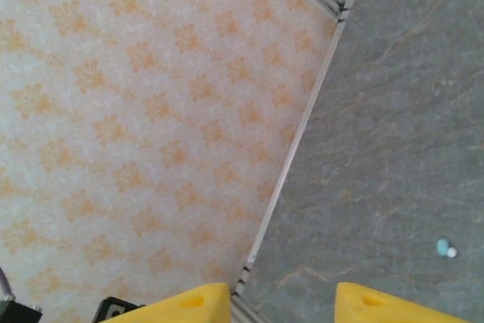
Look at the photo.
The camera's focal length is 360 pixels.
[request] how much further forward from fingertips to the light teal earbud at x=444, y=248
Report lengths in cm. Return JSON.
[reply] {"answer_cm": 30.7}
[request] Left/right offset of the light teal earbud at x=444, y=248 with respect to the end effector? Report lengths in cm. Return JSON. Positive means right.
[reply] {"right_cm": 21.4}
